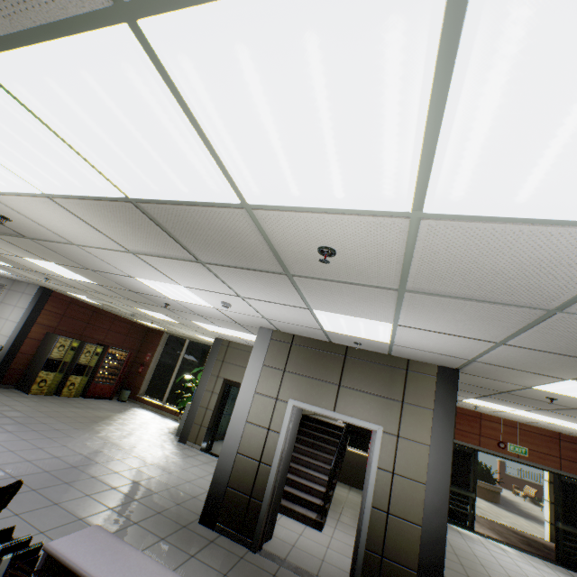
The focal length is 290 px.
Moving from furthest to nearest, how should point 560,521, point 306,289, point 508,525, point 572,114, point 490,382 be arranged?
1. point 508,525
2. point 560,521
3. point 490,382
4. point 306,289
5. point 572,114

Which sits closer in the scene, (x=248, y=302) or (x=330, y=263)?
(x=330, y=263)

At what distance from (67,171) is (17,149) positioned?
11.7 inches

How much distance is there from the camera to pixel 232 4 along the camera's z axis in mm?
849

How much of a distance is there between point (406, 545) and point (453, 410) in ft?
6.21

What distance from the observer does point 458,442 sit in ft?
29.8

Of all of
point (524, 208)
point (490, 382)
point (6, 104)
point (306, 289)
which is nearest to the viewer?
point (524, 208)

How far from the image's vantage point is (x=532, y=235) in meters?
1.39

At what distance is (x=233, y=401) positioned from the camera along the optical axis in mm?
10984

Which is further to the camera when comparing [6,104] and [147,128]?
[6,104]

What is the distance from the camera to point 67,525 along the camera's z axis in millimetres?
3662

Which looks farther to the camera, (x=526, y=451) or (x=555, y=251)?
(x=526, y=451)

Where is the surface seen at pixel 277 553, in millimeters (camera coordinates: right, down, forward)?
(-172, 4031, 4395)

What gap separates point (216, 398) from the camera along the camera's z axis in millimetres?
8992

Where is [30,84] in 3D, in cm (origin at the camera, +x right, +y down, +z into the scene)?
(-122, -96, 136)

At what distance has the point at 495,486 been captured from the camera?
17594 millimetres

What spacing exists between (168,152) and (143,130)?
0.15m

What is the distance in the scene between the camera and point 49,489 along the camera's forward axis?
4.31 meters

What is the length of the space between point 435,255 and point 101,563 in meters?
2.53

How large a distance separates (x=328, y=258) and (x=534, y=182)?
1.26m

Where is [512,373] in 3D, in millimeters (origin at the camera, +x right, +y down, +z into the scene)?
(2980, 1133, 3838)

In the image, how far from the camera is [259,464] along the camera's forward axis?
4715mm

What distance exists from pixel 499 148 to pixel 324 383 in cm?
444
